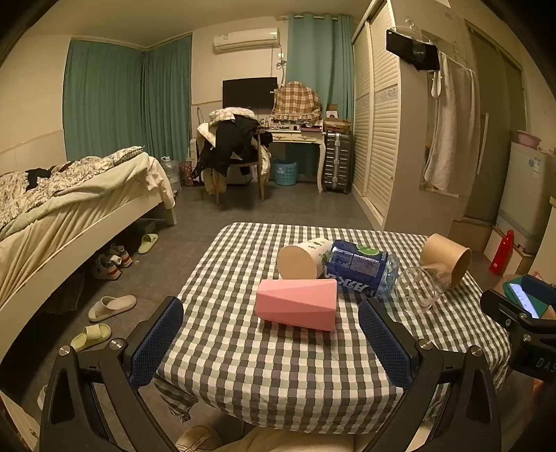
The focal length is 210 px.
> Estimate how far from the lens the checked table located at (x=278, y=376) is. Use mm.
The depth is 194 mm.
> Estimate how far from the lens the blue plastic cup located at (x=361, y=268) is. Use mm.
The depth is 283 mm.
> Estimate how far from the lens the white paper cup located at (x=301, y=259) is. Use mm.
The depth is 303 mm.
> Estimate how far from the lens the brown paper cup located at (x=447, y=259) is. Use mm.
The depth is 279 mm.
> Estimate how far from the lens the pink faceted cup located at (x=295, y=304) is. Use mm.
The depth is 234 mm.
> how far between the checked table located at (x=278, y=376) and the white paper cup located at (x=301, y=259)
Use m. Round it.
Close to 0.16 m.
